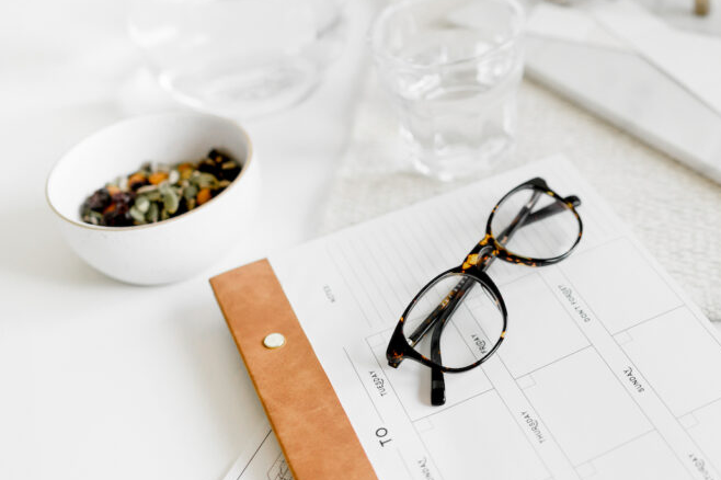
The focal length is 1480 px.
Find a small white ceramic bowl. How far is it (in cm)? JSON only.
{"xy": [169, 235], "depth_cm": 81.1}
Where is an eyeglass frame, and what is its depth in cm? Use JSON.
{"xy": [480, 277], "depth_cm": 78.4}
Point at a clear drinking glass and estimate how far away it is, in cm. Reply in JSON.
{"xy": [451, 77], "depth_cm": 89.8}
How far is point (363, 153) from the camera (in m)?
0.930
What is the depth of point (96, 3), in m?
1.079
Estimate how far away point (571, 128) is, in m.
0.947
